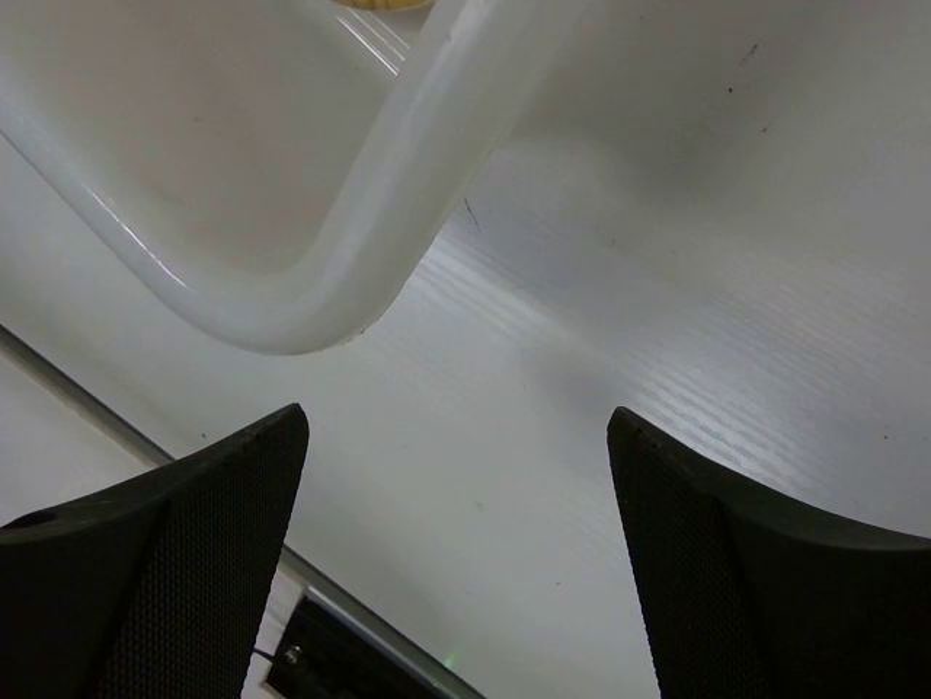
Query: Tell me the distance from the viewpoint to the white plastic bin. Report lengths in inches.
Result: ~6.2 in
